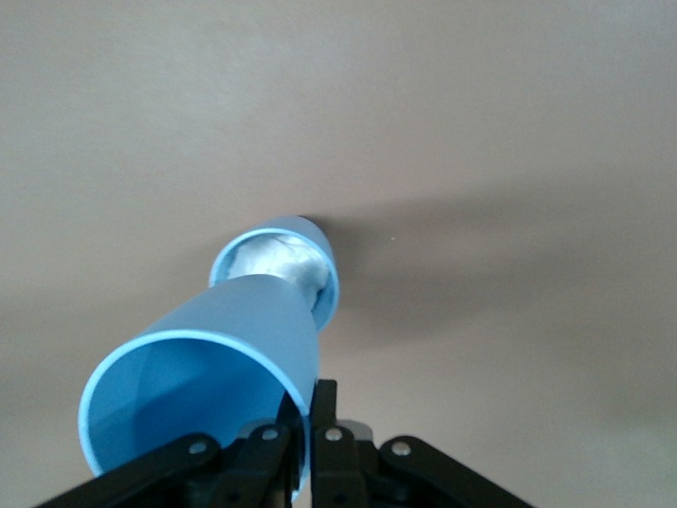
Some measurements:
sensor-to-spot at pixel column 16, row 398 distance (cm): 39
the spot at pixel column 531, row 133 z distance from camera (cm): 32
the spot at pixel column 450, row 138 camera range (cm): 32
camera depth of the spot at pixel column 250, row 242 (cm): 30
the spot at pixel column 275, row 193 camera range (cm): 34
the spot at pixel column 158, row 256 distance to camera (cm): 35
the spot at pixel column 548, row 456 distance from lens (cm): 41
